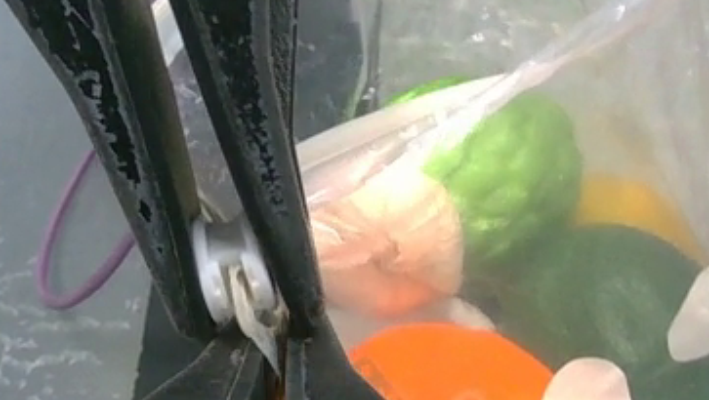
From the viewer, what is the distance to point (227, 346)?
115 mm

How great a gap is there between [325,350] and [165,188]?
0.100 feet

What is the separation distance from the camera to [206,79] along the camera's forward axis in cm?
10.1

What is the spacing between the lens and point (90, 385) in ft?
1.47

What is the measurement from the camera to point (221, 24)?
98mm

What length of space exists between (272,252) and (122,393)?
0.36 m

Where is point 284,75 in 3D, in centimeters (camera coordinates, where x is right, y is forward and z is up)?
(-1.0, 11.5, 1.7)

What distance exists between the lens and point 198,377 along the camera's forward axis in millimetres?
103

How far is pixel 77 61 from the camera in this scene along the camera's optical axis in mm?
96

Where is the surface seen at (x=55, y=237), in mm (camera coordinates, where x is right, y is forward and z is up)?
(-185, 515, -23)

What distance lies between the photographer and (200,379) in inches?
4.01

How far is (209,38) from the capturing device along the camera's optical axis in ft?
0.32

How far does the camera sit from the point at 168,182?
0.11 metres

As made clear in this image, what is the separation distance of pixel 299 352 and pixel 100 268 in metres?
0.40

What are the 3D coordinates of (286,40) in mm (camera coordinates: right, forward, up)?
(-10, 119, 22)
